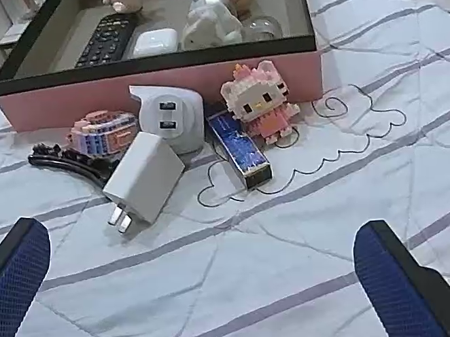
<question>Is the white plug adapter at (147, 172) too wide to fit between gripper fingers that open to 90mm?
a: No b: Yes</question>
<answer>a</answer>
<question>Would a robot that picked up the white plug adapter and carried it to the remote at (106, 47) need to move it farther from the camera or closer to the camera?
a: farther b: closer</question>
<answer>a</answer>
<question>Select up or down. In the frame, which way is the remote from the white plug adapter?
a: down b: up</question>
<answer>b</answer>
